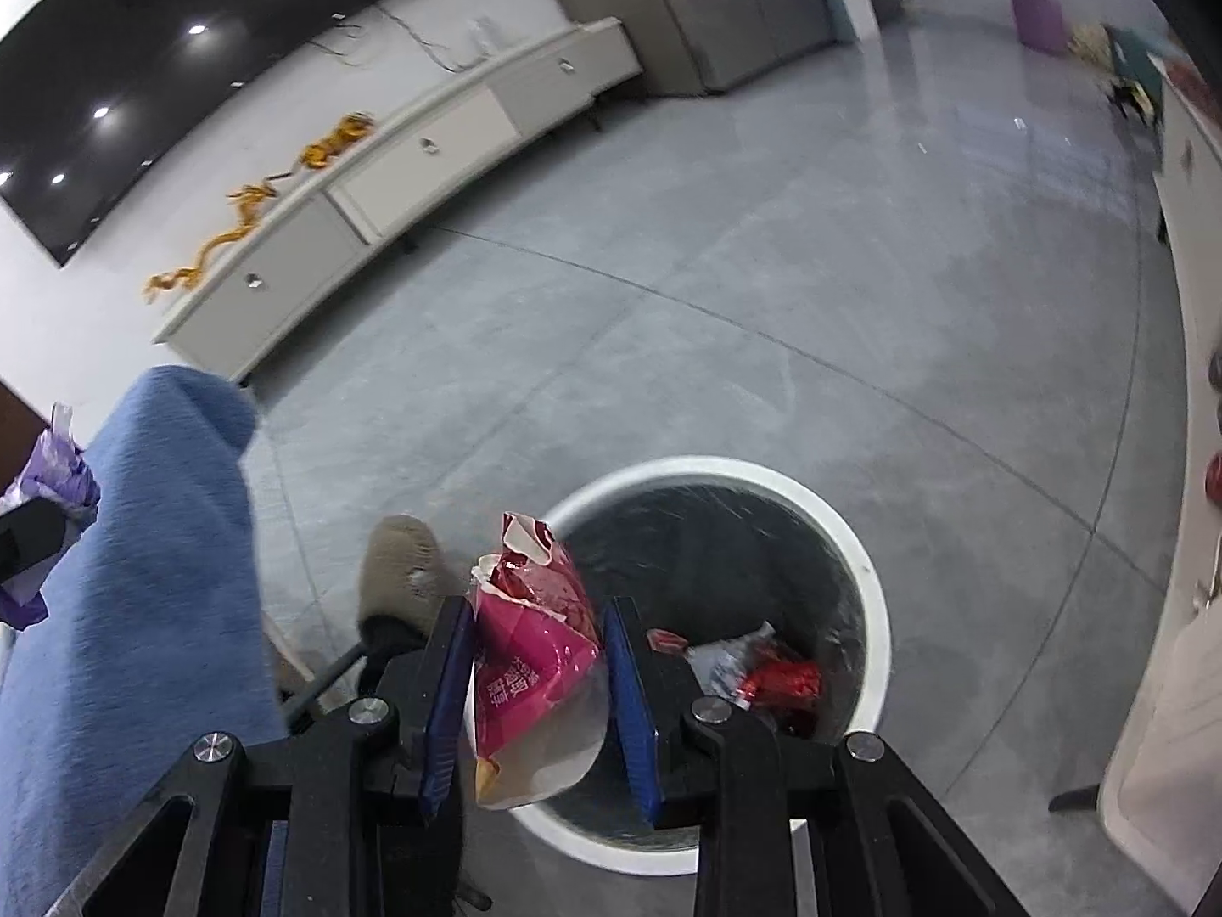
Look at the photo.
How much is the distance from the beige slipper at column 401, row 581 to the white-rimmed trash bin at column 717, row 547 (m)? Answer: ~0.406 m
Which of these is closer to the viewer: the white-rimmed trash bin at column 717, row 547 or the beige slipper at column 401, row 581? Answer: The white-rimmed trash bin is closer to the camera.
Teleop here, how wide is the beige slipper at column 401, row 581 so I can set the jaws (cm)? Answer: 11.5 cm wide.
